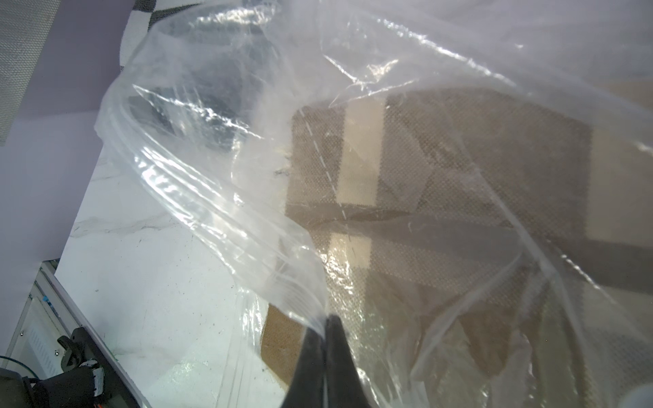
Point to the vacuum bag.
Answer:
(212, 197)

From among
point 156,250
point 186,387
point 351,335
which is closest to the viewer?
point 351,335

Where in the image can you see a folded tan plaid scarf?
(459, 159)

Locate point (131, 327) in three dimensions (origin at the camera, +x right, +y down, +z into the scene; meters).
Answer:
(-0.309, 0.188, 0.368)

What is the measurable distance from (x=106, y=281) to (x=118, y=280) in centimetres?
3.4

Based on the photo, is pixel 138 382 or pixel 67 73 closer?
pixel 138 382

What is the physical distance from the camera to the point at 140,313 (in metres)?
0.366

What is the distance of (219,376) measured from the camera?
294mm

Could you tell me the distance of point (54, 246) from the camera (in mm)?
519

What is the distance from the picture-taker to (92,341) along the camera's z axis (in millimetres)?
401

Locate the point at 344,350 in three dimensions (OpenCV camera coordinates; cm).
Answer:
(0.7, 4.5, 7.4)

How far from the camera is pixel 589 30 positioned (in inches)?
7.49

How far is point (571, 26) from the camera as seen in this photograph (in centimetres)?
19.6

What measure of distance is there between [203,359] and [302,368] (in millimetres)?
321

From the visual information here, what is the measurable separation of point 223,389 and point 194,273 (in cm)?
14.5

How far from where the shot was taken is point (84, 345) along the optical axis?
0.397m

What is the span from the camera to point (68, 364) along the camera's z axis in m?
0.396

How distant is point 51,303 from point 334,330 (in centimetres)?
69.7

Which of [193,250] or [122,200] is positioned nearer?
[193,250]
